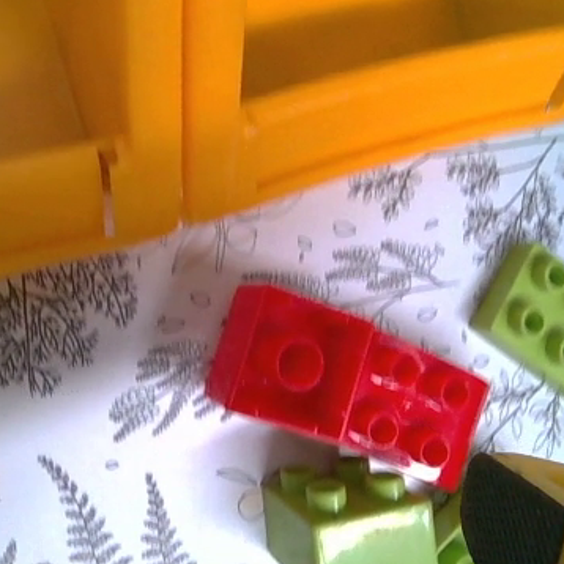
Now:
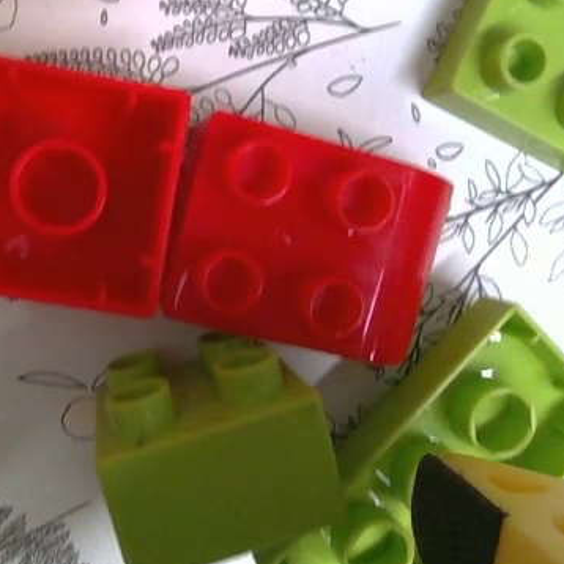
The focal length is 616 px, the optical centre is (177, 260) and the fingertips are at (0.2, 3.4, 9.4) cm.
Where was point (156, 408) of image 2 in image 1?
[340, 498]
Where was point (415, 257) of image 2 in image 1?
[471, 428]
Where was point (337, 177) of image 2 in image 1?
[439, 377]
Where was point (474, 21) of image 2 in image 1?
[505, 292]
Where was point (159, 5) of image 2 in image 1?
[332, 254]
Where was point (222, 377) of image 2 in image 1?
[373, 484]
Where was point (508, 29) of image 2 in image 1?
[524, 300]
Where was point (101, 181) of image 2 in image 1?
[321, 364]
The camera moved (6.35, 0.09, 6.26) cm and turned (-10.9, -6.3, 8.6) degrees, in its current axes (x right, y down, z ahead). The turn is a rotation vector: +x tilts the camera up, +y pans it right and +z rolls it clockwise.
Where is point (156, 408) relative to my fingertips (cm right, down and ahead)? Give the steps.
Same point in image 1: (340, 498)
Lens distortion: small
Corrected for the turn = (340, 498) rotated by (10.9, 6.3, -8.6) degrees = (430, 347)
Shift in x = 430 - 156 = 274 px
Pixels from centre = 430 - 177 = 253 px
Depth = (focal length * move right - pixels from centre * move ahead) / shift = (616 * 6.35 - 253 * 6.26) / 274 = (3911.6 - 1583.78) / 274 = 2327.82 / 274 = 8.5 cm
Right of the camera = (x - centre x) * depth / focal length = (156 - 177) * 8.5 / 616 = -0.3 cm
Down from the camera = (y - centre y) * depth / focal length = (408 - 260) * 8.5 / 616 = 2.0 cm
Offset = (right, down, depth) - fingertips = (-0.3, 2.0, 8.5) - (0.2, 3.4, 9.4) = (-0.5, -1.4, -0.9) cm
Between the fingers? maybe
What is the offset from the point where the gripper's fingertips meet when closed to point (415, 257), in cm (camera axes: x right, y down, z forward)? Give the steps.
Same point in image 1: (471, 428)
Lens distortion: small
Corrected for the turn = (471, 428) rotated by (10.9, 6.3, -8.6) degrees = (564, 262)
Shift in x = 564 - 415 = 149 px
Pixels from centre = 564 - 177 = 387 px
Depth = (focal length * move right - pixels from centre * move ahead) / shift = (616 * 6.35 - 387 * 6.26) / 149 = (3911.6 - 2422.62) / 149 = 1488.98 / 149 = 10.0 cm
Right of the camera = (x - centre x) * depth / focal length = (415 - 177) * 10.0 / 616 = 3.9 cm
Down from the camera = (y - centre y) * depth / focal length = (257 - 260) * 10.0 / 616 = 0.0 cm
Offset = (right, down, depth) - fingertips = (3.9, 0.0, 10.0) - (0.2, 3.4, 9.4) = (3.7, -3.4, 0.6) cm
Between the fingers? no
